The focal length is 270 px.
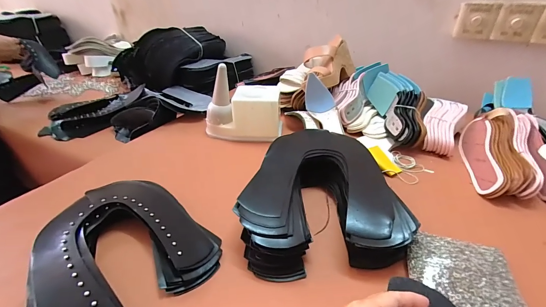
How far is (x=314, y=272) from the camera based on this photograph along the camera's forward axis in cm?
39.8

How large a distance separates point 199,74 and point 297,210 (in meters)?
0.727

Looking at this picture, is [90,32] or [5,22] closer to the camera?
[5,22]

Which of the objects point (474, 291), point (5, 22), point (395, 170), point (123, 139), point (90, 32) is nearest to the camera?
point (474, 291)

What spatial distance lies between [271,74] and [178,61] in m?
0.339

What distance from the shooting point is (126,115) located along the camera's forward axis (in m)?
0.820

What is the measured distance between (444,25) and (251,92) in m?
0.598

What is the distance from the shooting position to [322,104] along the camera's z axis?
698 millimetres

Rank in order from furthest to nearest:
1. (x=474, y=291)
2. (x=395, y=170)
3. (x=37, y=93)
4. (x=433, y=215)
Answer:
1. (x=37, y=93)
2. (x=395, y=170)
3. (x=433, y=215)
4. (x=474, y=291)

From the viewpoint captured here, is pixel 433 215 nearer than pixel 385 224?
No

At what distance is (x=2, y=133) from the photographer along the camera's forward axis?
3.225 ft

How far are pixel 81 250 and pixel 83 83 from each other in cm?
110.5

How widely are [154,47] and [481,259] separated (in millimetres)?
1026

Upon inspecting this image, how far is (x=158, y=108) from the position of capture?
0.766 meters

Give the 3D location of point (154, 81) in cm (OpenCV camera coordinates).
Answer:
(-41.7, -25.4, 96.2)

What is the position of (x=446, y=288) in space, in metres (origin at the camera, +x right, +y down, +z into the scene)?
(0.220, 0.171, 0.348)

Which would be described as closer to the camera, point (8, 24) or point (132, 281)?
point (132, 281)

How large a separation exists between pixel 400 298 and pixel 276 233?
16.3cm

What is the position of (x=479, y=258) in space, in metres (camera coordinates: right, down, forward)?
(0.283, 0.143, 0.375)

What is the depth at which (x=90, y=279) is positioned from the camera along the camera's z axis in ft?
1.172

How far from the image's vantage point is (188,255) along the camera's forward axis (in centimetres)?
38.5

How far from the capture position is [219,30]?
1.106 m

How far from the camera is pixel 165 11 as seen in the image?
122.9 cm
